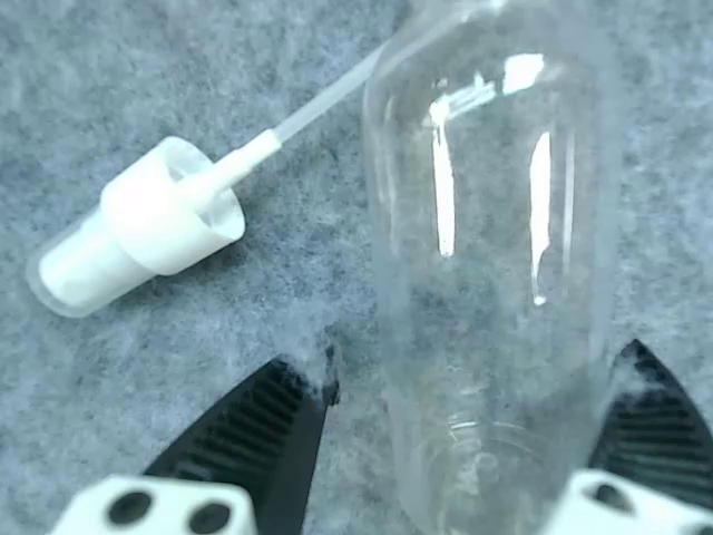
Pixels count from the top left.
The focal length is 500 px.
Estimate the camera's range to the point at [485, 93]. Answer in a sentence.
The camera is 97 millimeters from the point at [485, 93].
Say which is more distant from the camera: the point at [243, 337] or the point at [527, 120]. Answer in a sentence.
My answer is the point at [243, 337].
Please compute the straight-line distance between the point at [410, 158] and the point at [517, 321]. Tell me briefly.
Approximately 43 millimeters.
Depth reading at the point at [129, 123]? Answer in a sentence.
It's 107 millimeters away.
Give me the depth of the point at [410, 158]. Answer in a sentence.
It's about 104 millimeters away.
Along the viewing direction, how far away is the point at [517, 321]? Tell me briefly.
About 111 millimeters from the camera.
